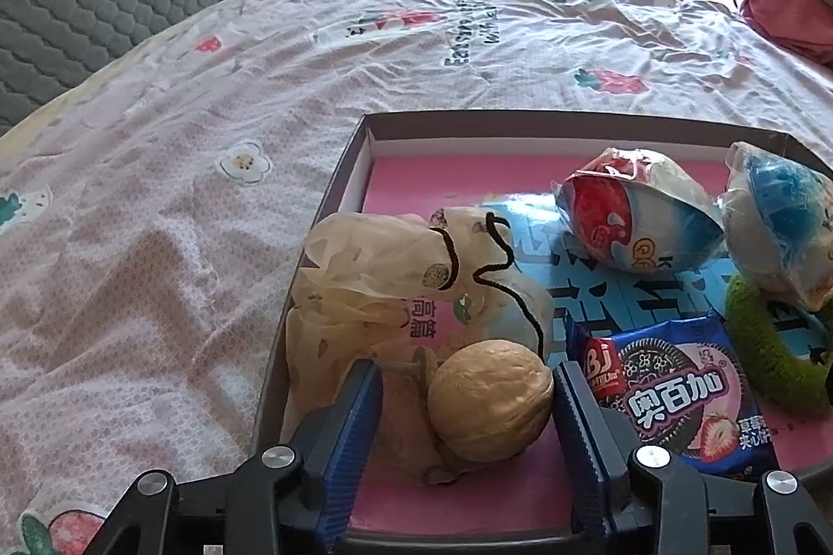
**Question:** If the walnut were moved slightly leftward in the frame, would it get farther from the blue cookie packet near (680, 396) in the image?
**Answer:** Yes.

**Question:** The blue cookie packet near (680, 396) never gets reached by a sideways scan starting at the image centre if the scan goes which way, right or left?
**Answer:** Left.

